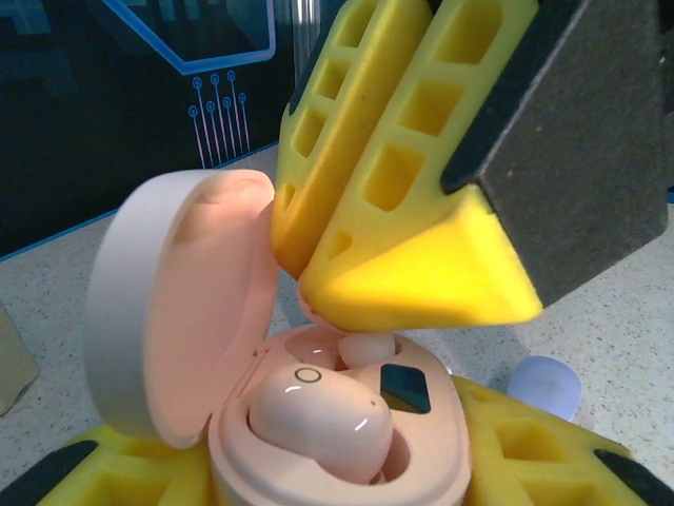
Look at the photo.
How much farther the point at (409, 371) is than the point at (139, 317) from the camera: 3.3 cm.
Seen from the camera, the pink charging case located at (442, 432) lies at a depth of 6.0 cm.
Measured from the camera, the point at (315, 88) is 8.8 cm away.
